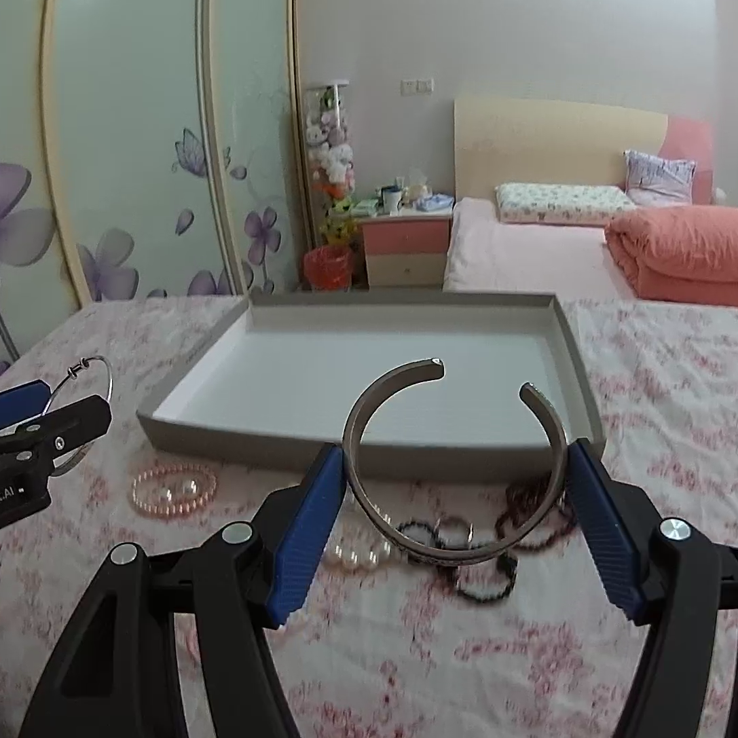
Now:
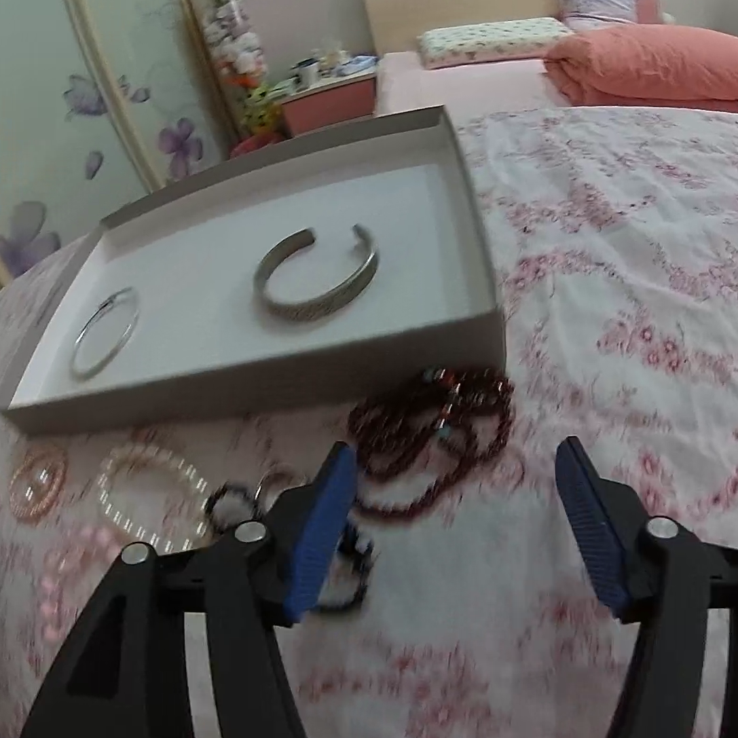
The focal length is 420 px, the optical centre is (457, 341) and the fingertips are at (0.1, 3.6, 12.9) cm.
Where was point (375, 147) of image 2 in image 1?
[494, 314]
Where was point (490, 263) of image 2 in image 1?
[596, 412]
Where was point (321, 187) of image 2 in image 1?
[449, 334]
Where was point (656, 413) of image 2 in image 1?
[678, 509]
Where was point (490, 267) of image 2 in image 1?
[596, 415]
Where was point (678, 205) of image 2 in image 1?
[705, 388]
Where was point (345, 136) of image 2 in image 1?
[469, 299]
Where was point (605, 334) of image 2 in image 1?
[652, 465]
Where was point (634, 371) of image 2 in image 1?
[667, 486]
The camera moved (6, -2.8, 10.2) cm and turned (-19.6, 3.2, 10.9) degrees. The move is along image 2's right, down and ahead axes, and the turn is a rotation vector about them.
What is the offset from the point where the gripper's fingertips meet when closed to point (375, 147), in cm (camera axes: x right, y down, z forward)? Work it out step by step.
Same point in image 1: (494, 314)
Lens distortion: too large to triangulate
Depth ≈ 27.8 cm
Right of the camera ≈ -5.9 cm
Down from the camera ≈ -14.1 cm
Offset = (right, down, depth) - fingertips = (-5.9, -14.1, 27.8) - (0.1, 3.6, 12.9) = (-6.0, -17.7, 14.9) cm
Between the fingers? no
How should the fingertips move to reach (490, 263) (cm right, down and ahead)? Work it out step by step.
Same point in image 1: (596, 412)
Lens distortion: too large to triangulate
Depth ≈ 15.1 cm
Right of the camera = (x - centre x) * depth / focal length = (490 - 457) * 15.1 / 420 = 1.2 cm
Down from the camera = (y - centre y) * depth / focal length = (263 - 341) * 15.1 / 420 = -2.8 cm
Offset = (right, down, depth) - fingertips = (1.2, -2.8, 15.1) - (0.1, 3.6, 12.9) = (1.1, -6.4, 2.2) cm
Between the fingers? no
